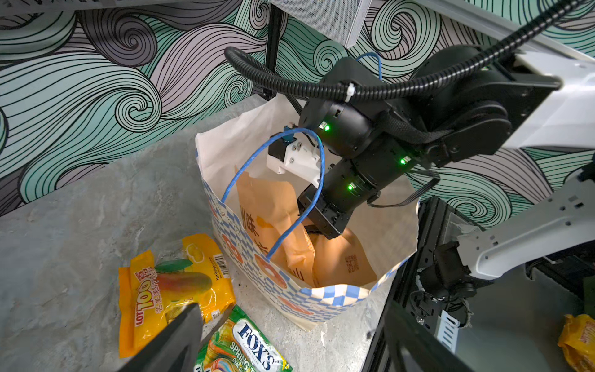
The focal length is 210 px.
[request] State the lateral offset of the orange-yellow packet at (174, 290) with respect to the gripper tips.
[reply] Left: 0.19 meters
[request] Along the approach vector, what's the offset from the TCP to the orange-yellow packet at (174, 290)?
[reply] 0.17 meters
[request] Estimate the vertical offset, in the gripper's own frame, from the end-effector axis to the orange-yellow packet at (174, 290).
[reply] Down: 0.19 meters
